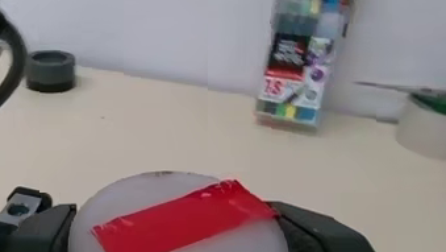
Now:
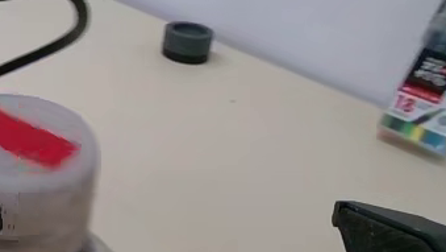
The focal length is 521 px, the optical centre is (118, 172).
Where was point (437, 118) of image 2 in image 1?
[304, 93]
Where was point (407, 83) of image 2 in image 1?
[269, 68]
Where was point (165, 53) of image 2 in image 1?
[31, 86]
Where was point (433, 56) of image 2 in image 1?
[285, 38]
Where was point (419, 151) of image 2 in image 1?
[295, 127]
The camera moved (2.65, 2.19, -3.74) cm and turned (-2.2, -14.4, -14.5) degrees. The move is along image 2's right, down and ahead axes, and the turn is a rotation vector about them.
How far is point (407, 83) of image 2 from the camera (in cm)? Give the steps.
In image 1: (269, 68)
Lens distortion: small
Without the rotation = (269, 68) rotated by (2.2, 14.4, 14.5) degrees = (454, 98)
Disparity in x = 454 - 407 = 47 px
Pixels from centre = 454 - 118 = 336 px
Depth = (focal length * move right - pixels from centre * move ahead) / disparity = (521 * 2.65 - 336 * (-3.74)) / 47 = (1380.65 - (-1256.64)) / 47 = 2637.29 / 47 = 56.1 cm
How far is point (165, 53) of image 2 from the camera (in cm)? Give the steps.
In image 1: (31, 86)
Lens distortion: small
Without the rotation = (31, 86) rotated by (2.2, 14.4, 14.5) degrees = (188, 63)
Disparity in x = 188 - 165 = 23 px
Pixels from centre = 188 - 118 = 70 px
Depth = (focal length * move right - pixels from centre * move ahead) / disparity = (521 * 2.65 - 70 * (-3.74)) / 23 = (1380.65 - (-261.8)) / 23 = 1642.45 / 23 = 71.4 cm
